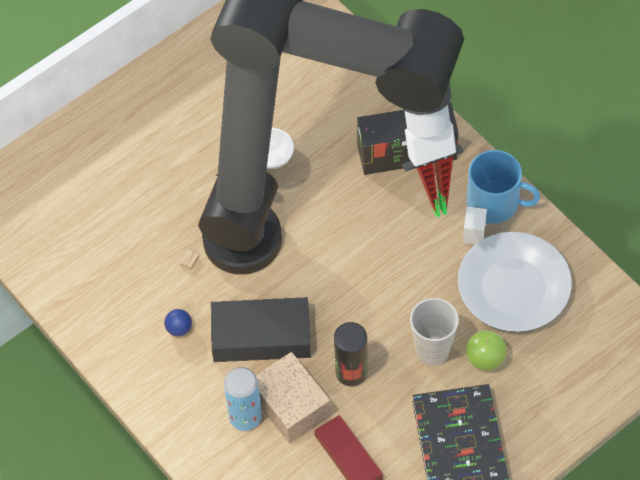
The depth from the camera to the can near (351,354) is 3.15 metres.
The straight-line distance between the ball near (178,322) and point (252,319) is 0.12 metres.
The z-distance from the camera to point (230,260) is 3.34 metres.
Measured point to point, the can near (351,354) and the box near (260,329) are 0.18 metres apart.
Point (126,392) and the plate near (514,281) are 0.67 metres apart.
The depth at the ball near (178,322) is 3.27 metres.
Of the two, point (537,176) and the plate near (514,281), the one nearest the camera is the plate near (514,281).
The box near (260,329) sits 3.26 metres from the camera.
